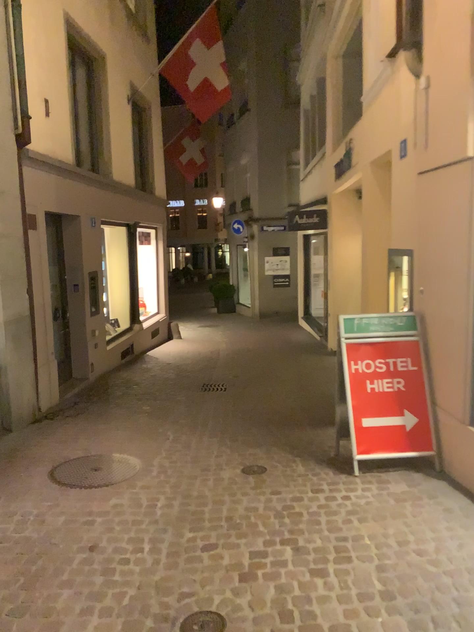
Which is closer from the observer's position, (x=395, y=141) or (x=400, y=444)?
(x=400, y=444)

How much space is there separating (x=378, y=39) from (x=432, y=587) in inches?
167

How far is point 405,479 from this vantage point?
3746 millimetres

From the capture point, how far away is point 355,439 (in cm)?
389

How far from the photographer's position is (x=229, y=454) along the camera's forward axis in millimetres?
4465

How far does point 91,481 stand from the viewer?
3891 mm

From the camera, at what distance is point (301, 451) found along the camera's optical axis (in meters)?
4.44

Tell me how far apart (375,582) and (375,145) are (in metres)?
3.62

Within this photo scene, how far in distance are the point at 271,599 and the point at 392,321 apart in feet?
7.84

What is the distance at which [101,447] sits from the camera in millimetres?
4641

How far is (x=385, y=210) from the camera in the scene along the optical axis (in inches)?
192

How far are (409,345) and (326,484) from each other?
4.00 ft

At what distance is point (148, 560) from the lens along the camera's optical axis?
2828 mm

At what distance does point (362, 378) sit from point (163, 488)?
170 cm

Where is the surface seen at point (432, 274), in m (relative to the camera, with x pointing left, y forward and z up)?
(-1.44, 3.84, 0.26)

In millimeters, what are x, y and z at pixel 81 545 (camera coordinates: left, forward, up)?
(882, 2986, -1350)

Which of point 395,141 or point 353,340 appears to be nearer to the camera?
point 353,340

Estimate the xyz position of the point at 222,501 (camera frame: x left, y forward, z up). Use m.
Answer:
(0.09, 3.53, -1.30)

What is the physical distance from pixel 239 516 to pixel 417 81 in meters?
3.33

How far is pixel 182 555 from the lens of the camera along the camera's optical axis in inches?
113
